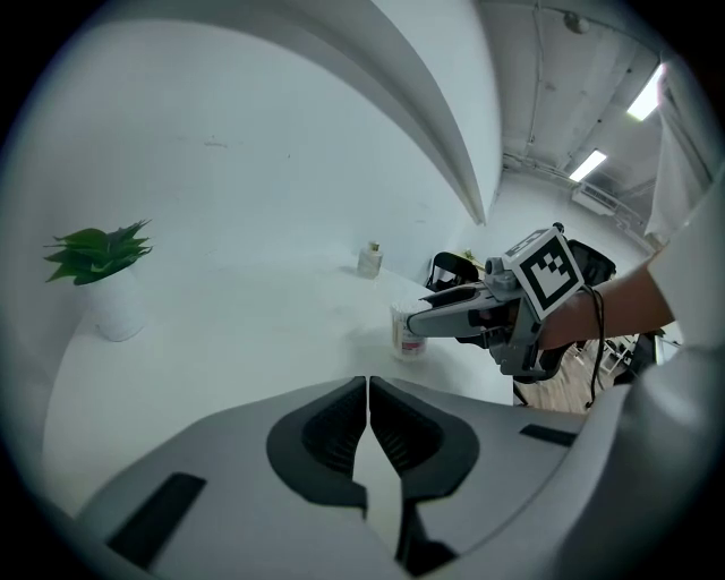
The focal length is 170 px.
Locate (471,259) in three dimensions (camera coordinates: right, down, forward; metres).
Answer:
(1.314, -0.385, 1.877)

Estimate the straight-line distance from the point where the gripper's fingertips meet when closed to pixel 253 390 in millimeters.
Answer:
147

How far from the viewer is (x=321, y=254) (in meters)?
0.567

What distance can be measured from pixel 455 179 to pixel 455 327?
1.662 metres

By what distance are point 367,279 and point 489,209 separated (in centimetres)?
388.3

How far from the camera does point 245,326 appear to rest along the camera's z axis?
0.226 meters

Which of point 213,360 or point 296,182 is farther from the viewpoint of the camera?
point 296,182

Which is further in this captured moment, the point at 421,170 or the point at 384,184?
the point at 421,170

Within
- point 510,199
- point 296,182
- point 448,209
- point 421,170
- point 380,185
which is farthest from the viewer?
point 510,199

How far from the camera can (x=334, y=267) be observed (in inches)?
19.61

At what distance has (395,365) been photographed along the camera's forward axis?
23.6 cm

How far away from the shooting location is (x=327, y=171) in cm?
44.2

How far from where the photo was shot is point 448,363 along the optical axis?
0.257m

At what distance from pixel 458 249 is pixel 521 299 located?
2735 mm

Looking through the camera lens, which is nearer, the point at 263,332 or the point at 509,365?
the point at 509,365

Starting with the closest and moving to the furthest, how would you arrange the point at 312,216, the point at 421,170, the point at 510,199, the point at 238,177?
the point at 238,177 < the point at 312,216 < the point at 421,170 < the point at 510,199

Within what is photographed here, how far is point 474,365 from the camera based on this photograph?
0.260m

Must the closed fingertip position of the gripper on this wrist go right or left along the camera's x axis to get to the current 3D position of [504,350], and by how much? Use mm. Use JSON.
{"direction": "right", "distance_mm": 148}

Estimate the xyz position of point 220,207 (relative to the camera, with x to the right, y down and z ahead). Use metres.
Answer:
(-0.313, -0.182, 0.286)

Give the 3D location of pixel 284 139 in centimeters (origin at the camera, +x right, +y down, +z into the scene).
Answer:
(-19.2, -36.9, 31.3)

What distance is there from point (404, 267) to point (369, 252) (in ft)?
2.466

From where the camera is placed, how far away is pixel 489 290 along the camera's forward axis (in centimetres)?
16.2

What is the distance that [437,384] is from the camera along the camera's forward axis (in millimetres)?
216

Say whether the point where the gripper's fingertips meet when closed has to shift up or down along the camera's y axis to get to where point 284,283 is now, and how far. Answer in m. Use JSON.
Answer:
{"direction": "up", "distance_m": 0.070}

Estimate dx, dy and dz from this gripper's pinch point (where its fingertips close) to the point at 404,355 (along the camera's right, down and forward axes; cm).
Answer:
(4.6, 3.1, 10.5)

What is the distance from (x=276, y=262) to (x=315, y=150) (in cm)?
33.2

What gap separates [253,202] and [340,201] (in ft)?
0.916
